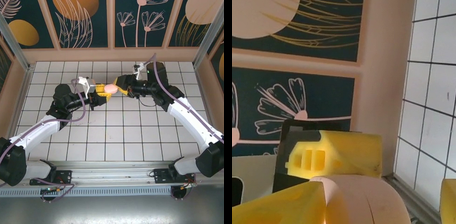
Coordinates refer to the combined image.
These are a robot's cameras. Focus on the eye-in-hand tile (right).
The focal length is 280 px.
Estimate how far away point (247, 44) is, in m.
0.65
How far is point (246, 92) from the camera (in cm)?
65.9
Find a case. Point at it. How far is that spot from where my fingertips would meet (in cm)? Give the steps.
Where the fingertips would meet: pixel (382, 194), depth ≈ 9.3 cm
Case: pixel (355, 201), depth ≈ 9.2 cm
Ahead = object depth − fingertip depth = 9.2 − 9.3 = -0.1 cm
Right of the fingertips ≈ -0.9 cm
Down from the fingertips ≈ 0.2 cm
Total distance = √(ahead² + right² + down²) = √((-0.1)² + (-0.9)² + 0.2²) = 0.9 cm
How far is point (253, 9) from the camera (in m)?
0.65
